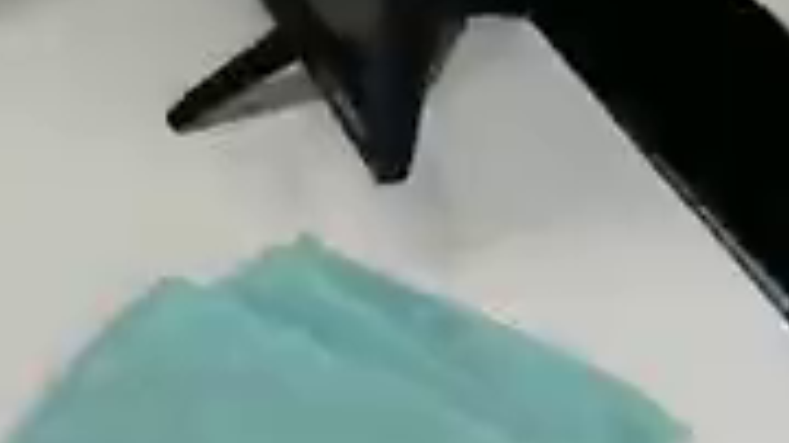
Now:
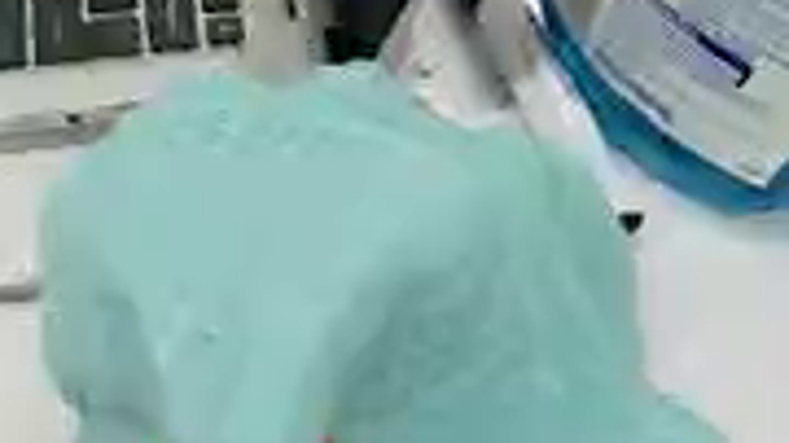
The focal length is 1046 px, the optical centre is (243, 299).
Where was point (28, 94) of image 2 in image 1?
out of view
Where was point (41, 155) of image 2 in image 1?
out of view
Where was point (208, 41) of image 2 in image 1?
out of view
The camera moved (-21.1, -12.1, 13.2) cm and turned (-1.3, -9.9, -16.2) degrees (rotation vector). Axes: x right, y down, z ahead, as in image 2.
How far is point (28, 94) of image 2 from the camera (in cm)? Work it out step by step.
Same point in image 1: out of view, so can't triangulate
Depth by eye ≈ 31.9 cm
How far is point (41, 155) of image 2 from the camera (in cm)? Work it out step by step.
Same point in image 1: out of view, so can't triangulate
Depth by eye ≈ 32.1 cm
